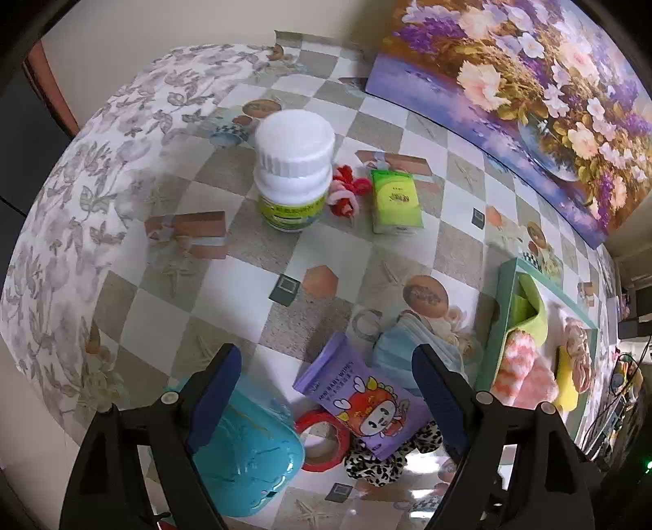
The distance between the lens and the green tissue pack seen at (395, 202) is 22.3 cm.
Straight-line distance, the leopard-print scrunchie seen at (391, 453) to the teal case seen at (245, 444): 12.4 cm.
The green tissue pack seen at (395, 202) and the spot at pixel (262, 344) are 17.7 cm apart.
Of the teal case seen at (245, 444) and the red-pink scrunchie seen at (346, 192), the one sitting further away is the red-pink scrunchie.
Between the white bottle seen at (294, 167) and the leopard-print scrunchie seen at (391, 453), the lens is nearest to the white bottle.
